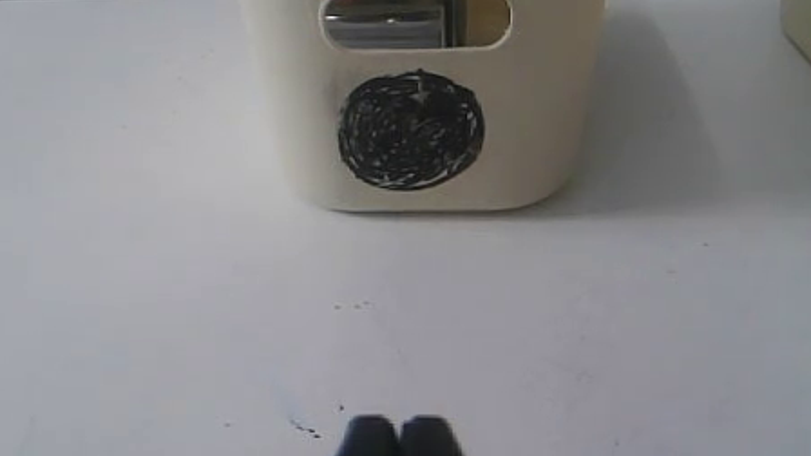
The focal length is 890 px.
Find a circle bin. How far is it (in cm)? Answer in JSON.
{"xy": [467, 125], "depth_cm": 40.4}
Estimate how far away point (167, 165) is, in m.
0.49
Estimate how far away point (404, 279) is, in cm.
40.1
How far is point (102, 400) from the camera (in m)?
0.34
